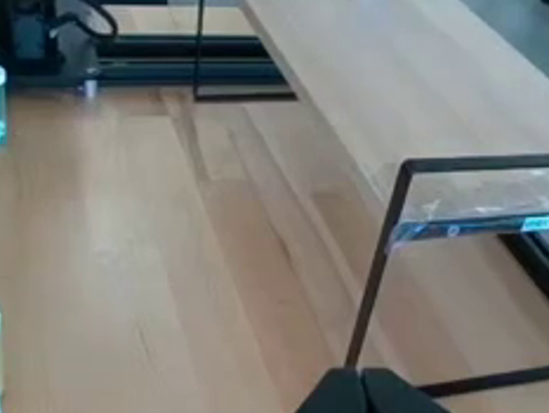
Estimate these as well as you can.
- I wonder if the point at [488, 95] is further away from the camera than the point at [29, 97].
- no
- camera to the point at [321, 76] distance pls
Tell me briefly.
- It's 511 millimeters away.
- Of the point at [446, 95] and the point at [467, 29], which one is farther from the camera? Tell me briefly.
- The point at [467, 29], it's more distant.
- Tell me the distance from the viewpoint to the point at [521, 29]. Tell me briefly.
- 3634 millimeters from the camera.
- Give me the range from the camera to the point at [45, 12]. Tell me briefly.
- Roughly 709 millimeters from the viewpoint.
